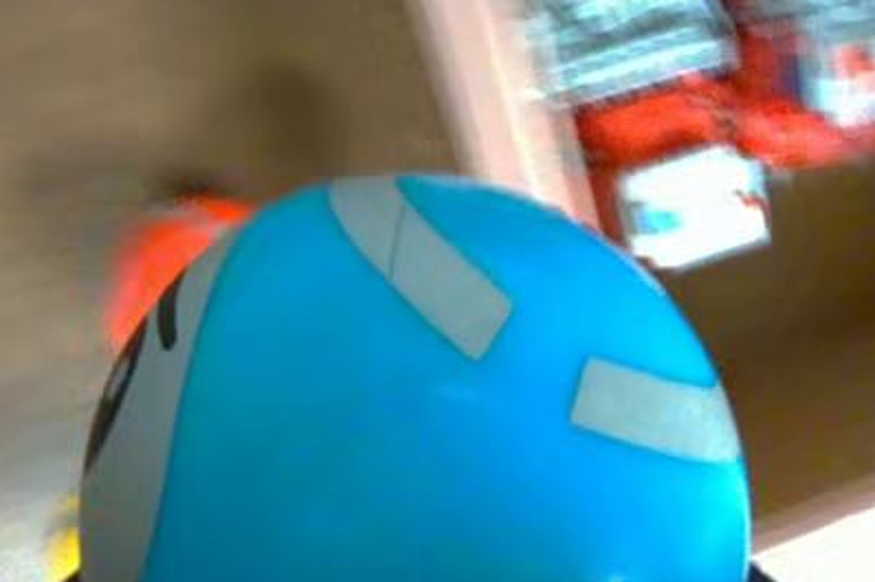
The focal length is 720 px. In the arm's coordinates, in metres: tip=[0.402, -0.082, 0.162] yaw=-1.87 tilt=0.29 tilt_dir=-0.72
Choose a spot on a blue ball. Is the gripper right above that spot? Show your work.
Blue ball: pixel (416, 455)
Spot straight below the gripper: (361, 260)
Offset right in the image ~ -0.004 m
Offset up in the image ~ 0.025 m (measured parallel to the ground, though from here the point appears below the landing spot)
Image right, in the arm's axes = (cos(yaw), sin(yaw)) = (cos(-1.87), sin(-1.87)) = (-0.295, -0.956)
Image up, in the arm's axes = (-sin(yaw), cos(yaw)) = (0.956, -0.295)
Move = offset right * image right + offset up * image up = -0.004 * (-0.295, -0.956) + 0.025 * (0.956, -0.295) = (0.025, -0.004) m
Target = tip + move = (0.402, -0.082) + (0.025, -0.004) = (0.427, -0.086) m
Distance to move = sqrt(0.025**2 + (-0.004)**2) = 0.025 m
Lined up (within 0.02 m)? 0.025 >= 0.02, so no
